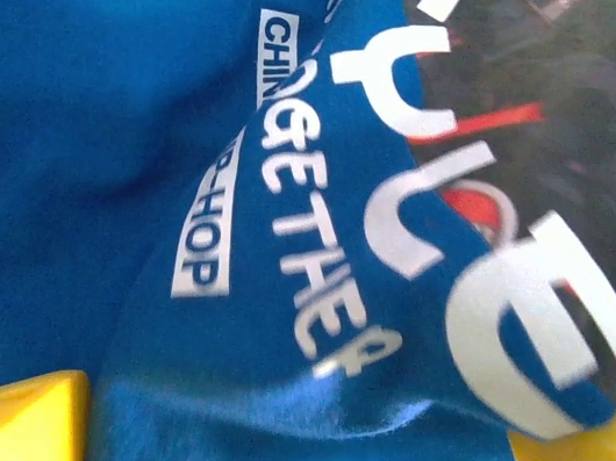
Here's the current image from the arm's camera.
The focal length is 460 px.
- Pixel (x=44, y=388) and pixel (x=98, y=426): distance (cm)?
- Around 1.4 cm.
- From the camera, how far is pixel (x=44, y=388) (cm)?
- Around 8.0 cm.
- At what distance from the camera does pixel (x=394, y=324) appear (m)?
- Around 0.080 m.
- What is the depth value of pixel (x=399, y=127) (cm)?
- Around 9.3 cm.
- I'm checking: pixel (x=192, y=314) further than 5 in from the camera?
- No.
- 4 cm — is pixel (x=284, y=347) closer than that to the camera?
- No.
